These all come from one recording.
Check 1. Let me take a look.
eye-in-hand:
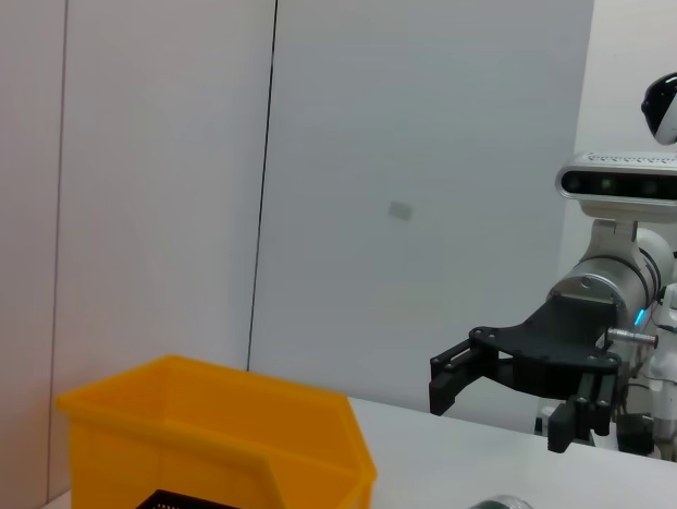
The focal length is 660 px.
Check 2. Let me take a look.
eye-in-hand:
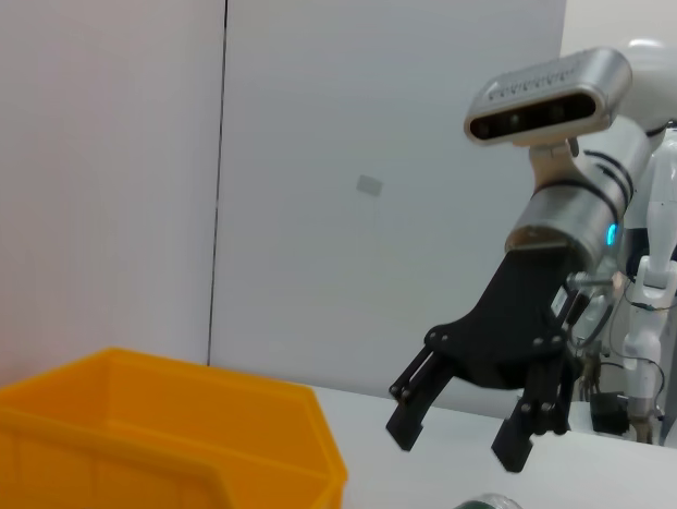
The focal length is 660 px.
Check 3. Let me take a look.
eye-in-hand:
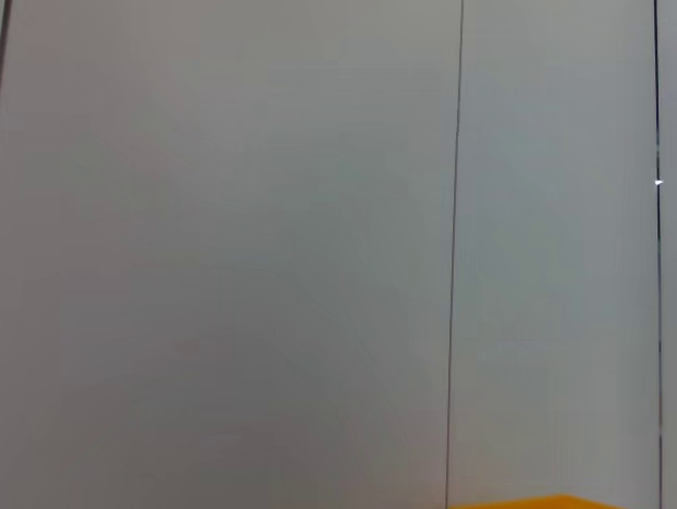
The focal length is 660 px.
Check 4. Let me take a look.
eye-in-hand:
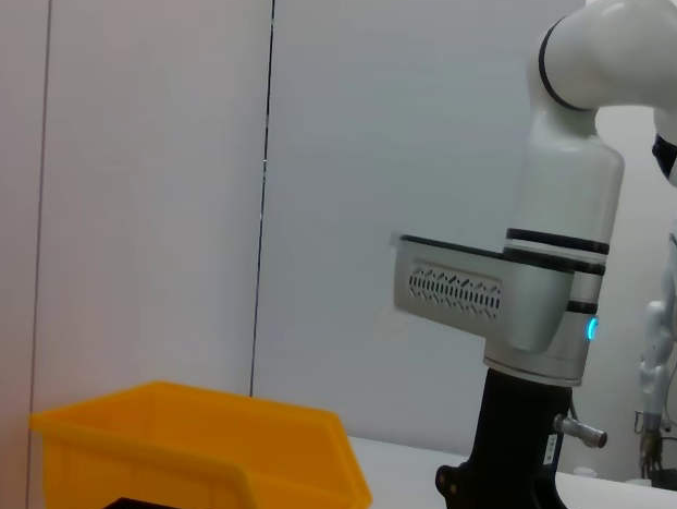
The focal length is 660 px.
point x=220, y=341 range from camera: 82.0 centimetres.
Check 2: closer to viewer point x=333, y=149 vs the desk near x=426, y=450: The desk near x=426, y=450.
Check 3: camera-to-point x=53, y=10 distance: 41.1 centimetres.
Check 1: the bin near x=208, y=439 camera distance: 45.0 centimetres.
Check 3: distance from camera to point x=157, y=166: 44.3 centimetres.
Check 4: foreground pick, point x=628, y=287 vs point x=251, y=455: Point x=251, y=455.
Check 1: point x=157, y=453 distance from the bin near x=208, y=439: 4.7 centimetres.
